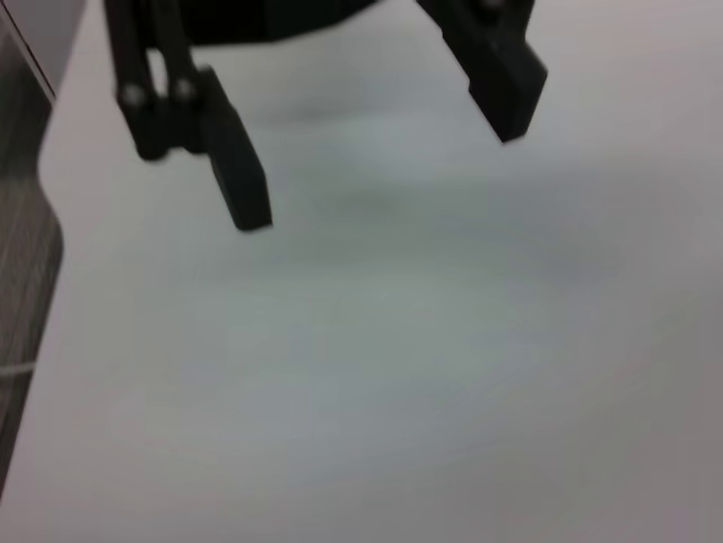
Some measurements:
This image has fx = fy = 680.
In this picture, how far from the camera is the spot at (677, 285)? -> About 26 centimetres.
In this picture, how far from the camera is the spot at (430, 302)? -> About 27 centimetres.
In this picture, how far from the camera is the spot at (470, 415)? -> About 24 centimetres.
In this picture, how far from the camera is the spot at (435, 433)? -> About 24 centimetres.
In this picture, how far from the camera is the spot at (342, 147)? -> About 31 centimetres.
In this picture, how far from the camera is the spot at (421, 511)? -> About 23 centimetres.
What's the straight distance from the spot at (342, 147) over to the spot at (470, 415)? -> Straight line: 14 centimetres.
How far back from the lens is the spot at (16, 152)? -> Depth: 135 centimetres.
